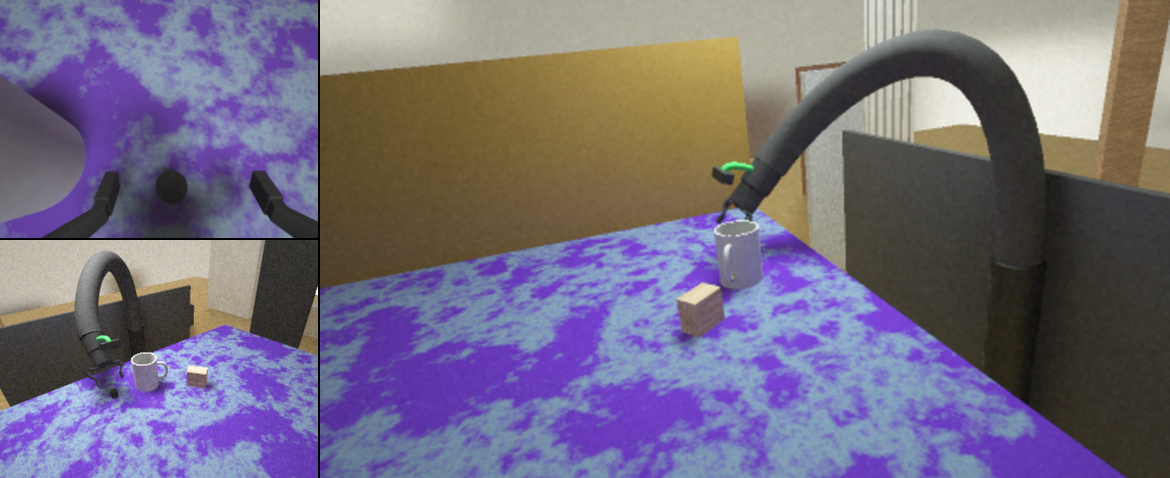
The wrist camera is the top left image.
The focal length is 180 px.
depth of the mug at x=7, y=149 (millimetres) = 79
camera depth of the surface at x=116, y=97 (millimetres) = 193
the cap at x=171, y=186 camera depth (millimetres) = 143
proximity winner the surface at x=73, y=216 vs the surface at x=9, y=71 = surface at x=73, y=216
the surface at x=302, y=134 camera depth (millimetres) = 189
